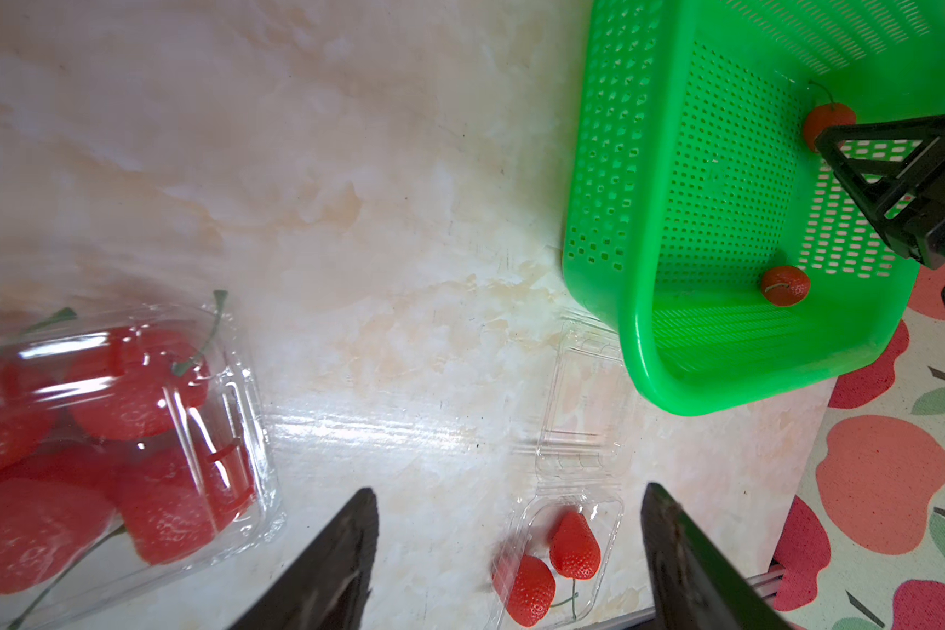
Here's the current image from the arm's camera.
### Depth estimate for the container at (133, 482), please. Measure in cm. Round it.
About 13 cm.

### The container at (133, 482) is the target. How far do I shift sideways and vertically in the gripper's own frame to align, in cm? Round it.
Left 13 cm / down 2 cm.

